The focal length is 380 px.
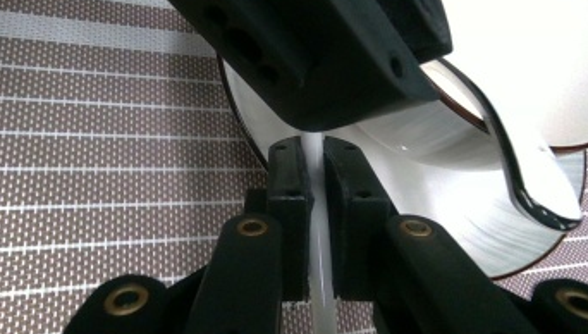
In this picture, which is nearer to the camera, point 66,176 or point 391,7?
point 391,7

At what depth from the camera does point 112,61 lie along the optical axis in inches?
5.49

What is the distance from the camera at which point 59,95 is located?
12.8 centimetres

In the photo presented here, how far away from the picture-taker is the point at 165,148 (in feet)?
0.450

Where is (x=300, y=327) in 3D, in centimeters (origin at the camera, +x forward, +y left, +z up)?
(13.3, -0.2, -5.6)

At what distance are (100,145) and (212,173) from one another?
4.1 centimetres

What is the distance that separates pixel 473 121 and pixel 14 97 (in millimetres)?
145

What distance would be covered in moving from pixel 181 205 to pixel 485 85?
0.104 metres

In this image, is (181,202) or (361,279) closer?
(361,279)

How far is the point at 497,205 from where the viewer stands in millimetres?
171

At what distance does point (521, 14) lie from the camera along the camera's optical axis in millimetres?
156

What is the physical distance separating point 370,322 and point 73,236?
109 millimetres

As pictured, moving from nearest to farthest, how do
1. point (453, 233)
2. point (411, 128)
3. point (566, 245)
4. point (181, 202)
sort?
1. point (411, 128)
2. point (181, 202)
3. point (453, 233)
4. point (566, 245)

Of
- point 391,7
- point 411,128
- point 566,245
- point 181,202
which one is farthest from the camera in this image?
point 566,245

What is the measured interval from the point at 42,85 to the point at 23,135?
0.78 inches

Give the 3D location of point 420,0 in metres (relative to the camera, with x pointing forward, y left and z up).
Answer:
(0.062, -0.021, 0.028)

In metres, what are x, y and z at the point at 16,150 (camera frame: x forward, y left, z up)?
(0.118, 0.092, 0.005)

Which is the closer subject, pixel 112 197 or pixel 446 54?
pixel 446 54

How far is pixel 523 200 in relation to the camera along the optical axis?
76 millimetres

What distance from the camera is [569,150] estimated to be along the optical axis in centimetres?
10.7

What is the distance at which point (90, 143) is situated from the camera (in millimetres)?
127

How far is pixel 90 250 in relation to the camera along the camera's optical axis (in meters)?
0.117
